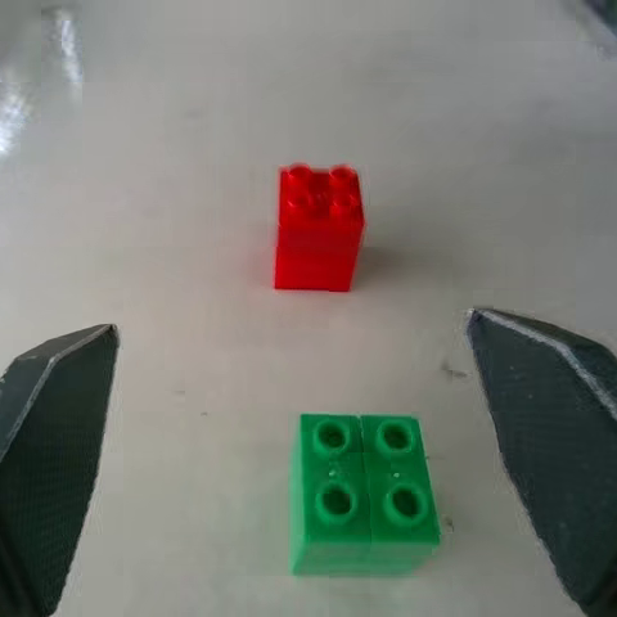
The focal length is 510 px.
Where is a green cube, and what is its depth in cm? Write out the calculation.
Position in the image: (363, 507)
Opposite edges: (364, 417), (364, 573)
Apparent size = 573 - 417 = 156 px
Physical size ≈ 3.8 cm
Depth = focal length * physical size / apparent size = 510 * 3.8 / 156 = 12.4 cm
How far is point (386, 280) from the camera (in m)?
0.189
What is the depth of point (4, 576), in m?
0.062
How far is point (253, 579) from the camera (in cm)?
12.6
